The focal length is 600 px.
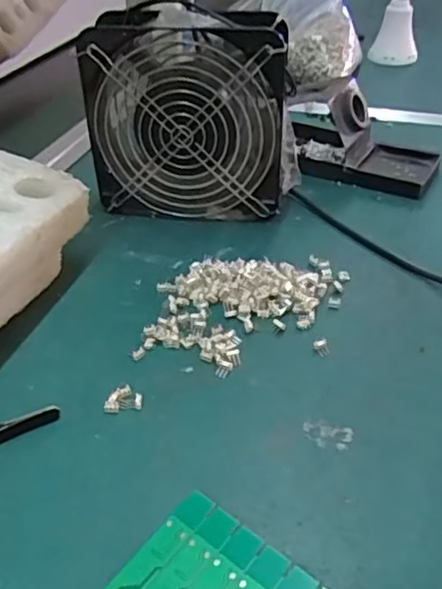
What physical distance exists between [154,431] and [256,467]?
5.9cm

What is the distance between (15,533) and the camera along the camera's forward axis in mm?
275

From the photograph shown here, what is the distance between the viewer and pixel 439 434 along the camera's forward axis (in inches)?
12.46

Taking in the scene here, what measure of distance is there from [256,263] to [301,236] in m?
0.06

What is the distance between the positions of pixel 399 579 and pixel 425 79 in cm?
72.9

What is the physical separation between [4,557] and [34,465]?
0.05 m

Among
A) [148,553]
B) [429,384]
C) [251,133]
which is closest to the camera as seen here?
[148,553]

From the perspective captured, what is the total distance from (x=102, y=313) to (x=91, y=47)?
7.33 inches

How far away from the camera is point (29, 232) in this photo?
14.05 inches

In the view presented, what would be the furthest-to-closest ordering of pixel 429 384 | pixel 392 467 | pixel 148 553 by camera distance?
pixel 429 384, pixel 392 467, pixel 148 553

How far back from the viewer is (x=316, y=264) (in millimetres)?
439

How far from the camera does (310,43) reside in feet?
2.27

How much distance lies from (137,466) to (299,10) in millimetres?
645

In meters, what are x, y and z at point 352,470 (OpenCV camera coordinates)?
(0.066, 0.089, 0.301)

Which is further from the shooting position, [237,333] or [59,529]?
[237,333]

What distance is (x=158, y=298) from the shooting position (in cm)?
41.0

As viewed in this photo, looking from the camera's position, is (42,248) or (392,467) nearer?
(392,467)

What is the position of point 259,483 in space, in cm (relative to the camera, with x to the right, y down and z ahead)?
(1.9, 9.4, 29.6)

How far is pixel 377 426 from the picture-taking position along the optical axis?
322 millimetres

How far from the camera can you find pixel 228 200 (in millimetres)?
475

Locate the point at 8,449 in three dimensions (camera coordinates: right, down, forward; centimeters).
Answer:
(-11.1, 8.1, 31.0)

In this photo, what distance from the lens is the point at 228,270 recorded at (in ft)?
1.36
